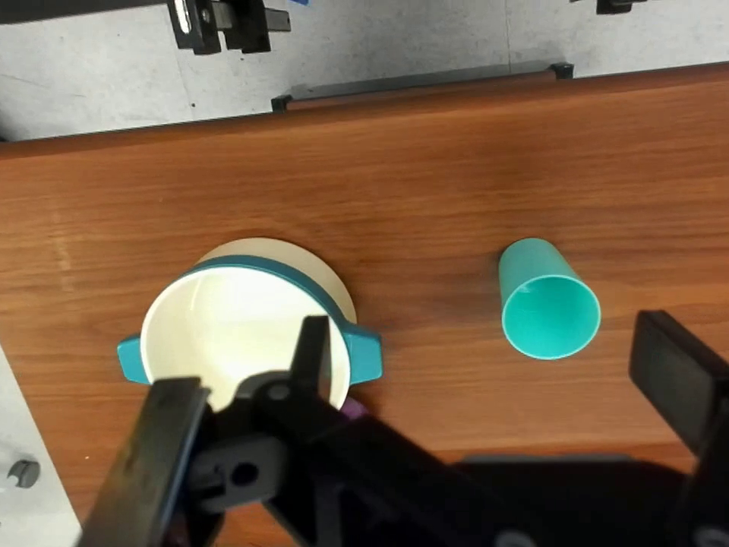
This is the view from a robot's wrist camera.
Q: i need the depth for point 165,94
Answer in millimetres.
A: 1062 millimetres.
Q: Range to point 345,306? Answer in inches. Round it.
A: 14 inches.
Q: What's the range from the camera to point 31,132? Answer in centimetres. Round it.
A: 113 centimetres.
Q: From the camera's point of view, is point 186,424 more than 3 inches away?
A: Yes.
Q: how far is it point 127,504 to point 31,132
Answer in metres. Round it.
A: 1.25 metres.
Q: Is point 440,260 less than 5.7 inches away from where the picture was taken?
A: No.
